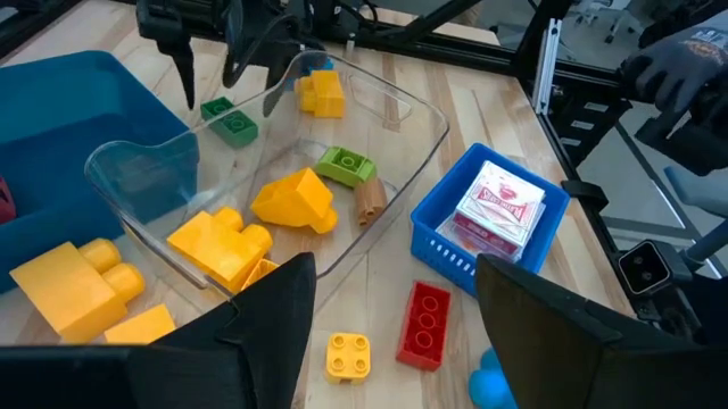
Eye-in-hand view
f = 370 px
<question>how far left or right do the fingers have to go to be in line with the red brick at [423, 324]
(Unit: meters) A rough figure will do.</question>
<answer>I'd say 0.04 meters to the right.</answer>
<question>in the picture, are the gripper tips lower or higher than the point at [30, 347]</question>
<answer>The gripper tips are higher in the picture.</answer>
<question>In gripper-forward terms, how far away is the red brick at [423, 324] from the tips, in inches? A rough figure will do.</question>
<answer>About 6 inches along the axis.</answer>
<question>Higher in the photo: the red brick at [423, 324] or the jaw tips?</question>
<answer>The jaw tips are higher in the photo.</answer>
